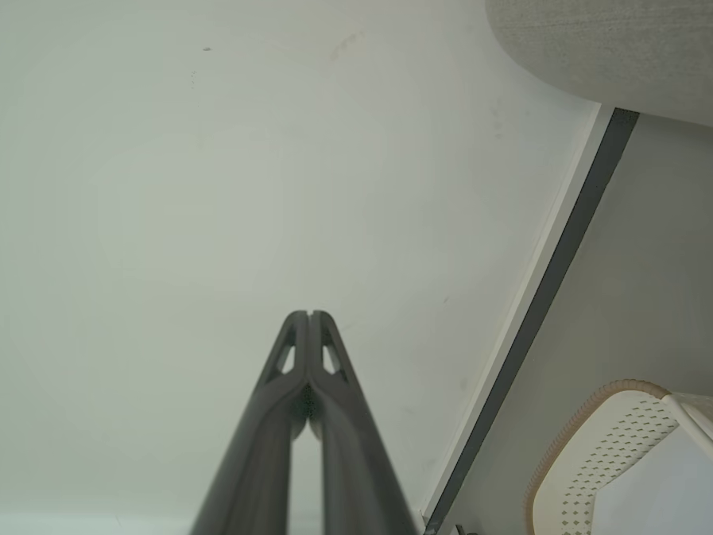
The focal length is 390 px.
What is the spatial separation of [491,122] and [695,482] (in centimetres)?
48.6

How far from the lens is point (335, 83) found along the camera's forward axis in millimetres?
509

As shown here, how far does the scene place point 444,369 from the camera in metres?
0.77

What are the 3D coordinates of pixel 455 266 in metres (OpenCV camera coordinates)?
(0.161, -0.001, 0.665)

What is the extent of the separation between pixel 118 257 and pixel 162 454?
47.0 cm

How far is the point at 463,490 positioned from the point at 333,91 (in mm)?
939

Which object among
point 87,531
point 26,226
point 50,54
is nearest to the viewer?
point 50,54

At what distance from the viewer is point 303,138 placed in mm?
532

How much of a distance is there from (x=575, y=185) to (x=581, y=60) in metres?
0.37

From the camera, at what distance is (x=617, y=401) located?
43.0 cm

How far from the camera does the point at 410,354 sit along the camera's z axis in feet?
2.43

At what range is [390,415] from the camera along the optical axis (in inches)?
31.90

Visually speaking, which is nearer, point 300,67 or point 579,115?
point 300,67

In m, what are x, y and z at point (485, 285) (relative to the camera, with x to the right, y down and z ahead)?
(0.219, 0.032, 0.692)

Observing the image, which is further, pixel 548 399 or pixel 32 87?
pixel 548 399

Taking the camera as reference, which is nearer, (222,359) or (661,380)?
(661,380)

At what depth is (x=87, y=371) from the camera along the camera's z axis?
64.3 cm

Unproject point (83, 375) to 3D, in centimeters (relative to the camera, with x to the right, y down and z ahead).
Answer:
(-50.3, 19.8, 64.6)

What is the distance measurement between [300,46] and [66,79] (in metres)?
0.29

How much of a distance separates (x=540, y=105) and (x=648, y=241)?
0.24 metres

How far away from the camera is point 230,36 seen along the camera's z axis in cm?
46.4

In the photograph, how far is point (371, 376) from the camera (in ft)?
2.46

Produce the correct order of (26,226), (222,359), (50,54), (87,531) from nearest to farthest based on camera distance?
(50,54) < (26,226) < (222,359) < (87,531)
